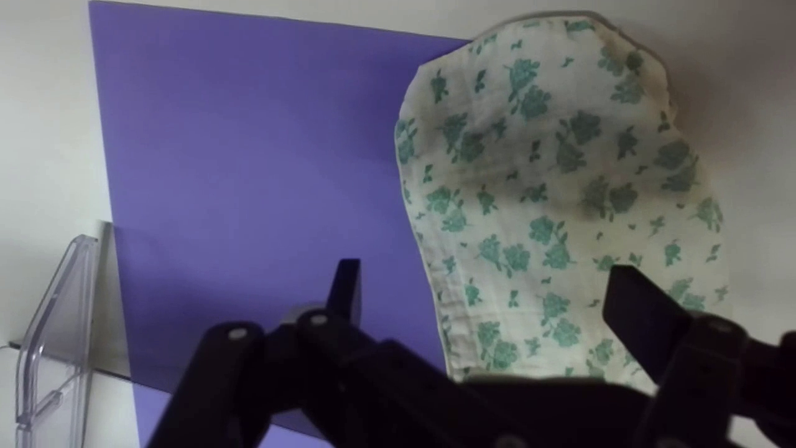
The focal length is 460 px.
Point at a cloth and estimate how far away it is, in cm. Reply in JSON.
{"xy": [554, 179], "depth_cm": 21.3}
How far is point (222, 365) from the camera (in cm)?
9.6
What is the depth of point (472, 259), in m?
0.239
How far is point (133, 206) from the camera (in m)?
0.253
